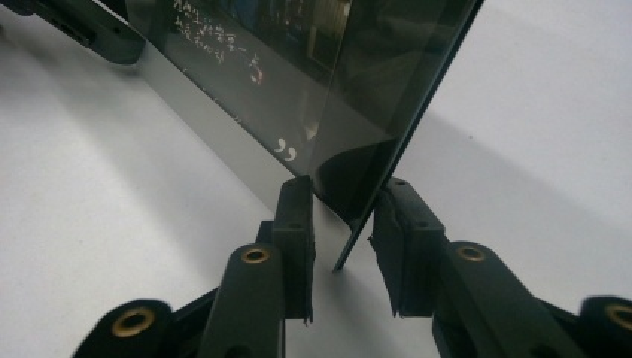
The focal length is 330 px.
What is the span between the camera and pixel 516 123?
174 millimetres

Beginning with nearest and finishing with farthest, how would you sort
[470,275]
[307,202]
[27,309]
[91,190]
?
[470,275]
[307,202]
[27,309]
[91,190]

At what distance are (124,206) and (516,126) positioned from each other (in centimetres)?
19.6

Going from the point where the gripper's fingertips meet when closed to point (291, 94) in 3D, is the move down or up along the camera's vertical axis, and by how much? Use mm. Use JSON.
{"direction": "up", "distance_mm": 29}

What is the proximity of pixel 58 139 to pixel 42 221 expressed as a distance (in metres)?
0.045

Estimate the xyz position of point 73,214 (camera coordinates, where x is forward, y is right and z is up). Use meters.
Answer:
(0.132, -0.099, -0.015)

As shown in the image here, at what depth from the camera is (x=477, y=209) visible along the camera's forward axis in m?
0.142

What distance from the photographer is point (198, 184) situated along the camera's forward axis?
5.64 inches

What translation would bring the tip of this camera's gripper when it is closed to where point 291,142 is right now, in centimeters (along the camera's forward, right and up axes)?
(-1.9, -1.6, 1.7)

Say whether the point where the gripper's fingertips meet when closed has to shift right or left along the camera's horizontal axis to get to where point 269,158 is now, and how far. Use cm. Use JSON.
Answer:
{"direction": "left", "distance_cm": 2.4}

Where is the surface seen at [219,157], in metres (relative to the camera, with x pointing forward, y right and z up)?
(0.152, -0.045, 0.010)

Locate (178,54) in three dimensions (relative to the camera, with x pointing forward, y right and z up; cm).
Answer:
(13.5, -5.7, 5.2)

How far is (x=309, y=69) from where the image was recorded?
8.0cm

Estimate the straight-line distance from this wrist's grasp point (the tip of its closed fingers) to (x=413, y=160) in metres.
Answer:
0.060

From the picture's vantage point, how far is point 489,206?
14.3cm

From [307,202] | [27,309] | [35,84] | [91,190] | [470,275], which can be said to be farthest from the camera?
[35,84]

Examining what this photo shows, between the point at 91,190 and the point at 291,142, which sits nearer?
the point at 291,142

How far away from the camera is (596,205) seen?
5.77 inches

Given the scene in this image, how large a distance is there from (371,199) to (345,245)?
2.0 cm

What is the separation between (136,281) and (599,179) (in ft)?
0.687

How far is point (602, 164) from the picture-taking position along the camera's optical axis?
0.160m

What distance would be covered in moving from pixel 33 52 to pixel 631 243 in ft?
1.053

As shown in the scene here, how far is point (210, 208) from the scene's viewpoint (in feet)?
0.449

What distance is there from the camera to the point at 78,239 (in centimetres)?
12.6

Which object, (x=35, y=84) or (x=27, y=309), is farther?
(x=35, y=84)

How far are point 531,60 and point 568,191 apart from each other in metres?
0.103

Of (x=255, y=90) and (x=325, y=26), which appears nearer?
(x=325, y=26)
